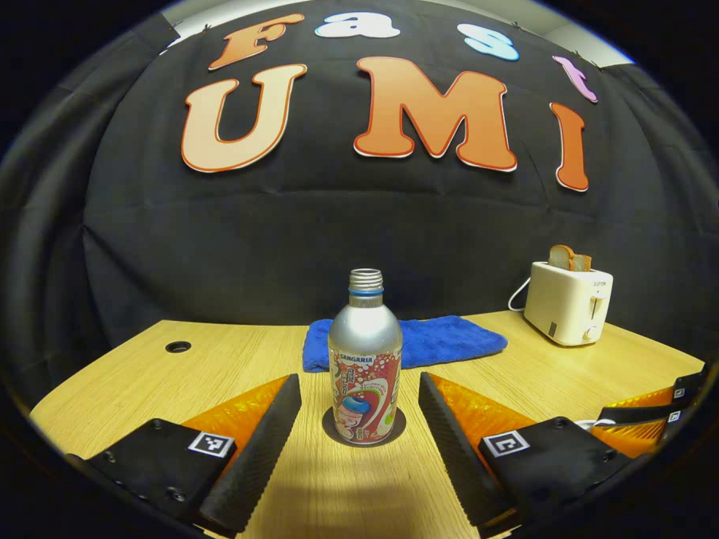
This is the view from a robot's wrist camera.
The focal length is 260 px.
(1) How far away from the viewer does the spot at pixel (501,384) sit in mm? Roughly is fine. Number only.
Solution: 282
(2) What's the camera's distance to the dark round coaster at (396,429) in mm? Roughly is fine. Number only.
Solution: 213
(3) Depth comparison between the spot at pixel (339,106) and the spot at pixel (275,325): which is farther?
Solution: spot at pixel (275,325)
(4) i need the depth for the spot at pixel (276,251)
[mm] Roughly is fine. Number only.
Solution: 468
